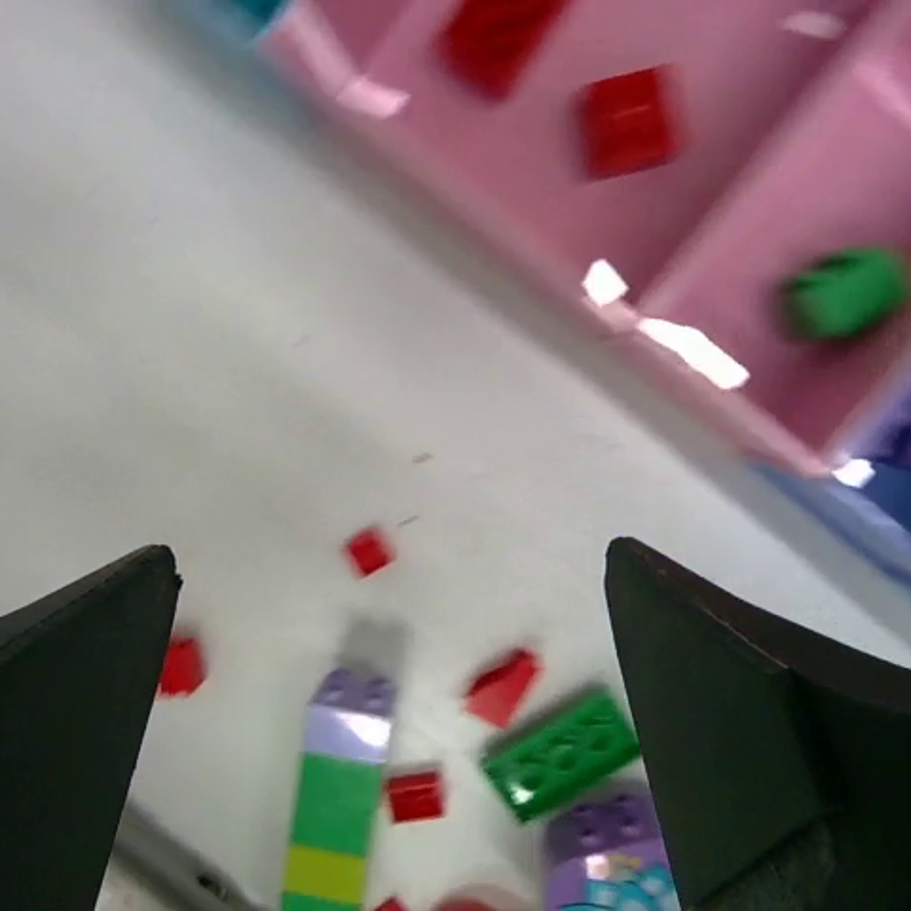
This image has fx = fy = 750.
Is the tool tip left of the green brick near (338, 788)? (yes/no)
No.
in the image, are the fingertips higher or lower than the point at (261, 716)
Higher.
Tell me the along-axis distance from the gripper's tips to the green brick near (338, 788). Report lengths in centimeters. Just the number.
0.6
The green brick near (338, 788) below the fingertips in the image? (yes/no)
Yes.
